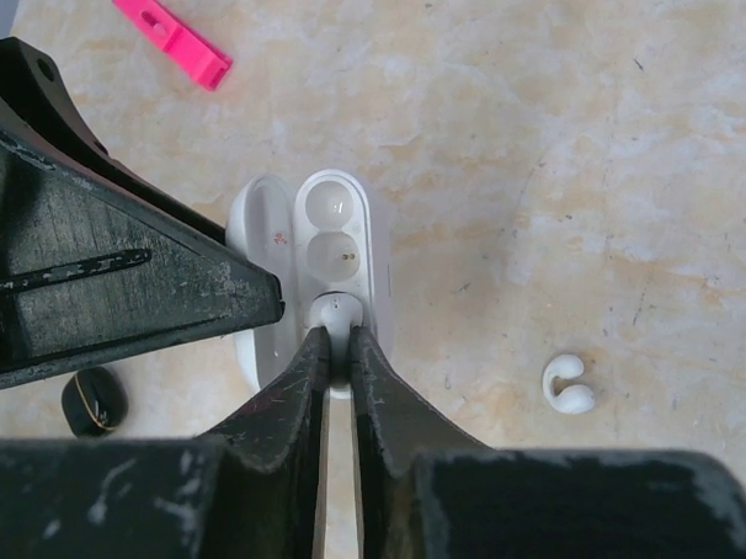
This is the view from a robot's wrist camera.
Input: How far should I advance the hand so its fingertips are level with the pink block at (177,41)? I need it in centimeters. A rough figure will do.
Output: ~32 cm
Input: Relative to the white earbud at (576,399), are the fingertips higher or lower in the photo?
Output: higher
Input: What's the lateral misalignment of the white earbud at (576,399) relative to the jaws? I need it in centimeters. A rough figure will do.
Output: 11 cm to the right
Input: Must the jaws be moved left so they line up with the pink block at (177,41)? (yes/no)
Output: yes
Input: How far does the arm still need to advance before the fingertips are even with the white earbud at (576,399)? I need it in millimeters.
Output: ~32 mm
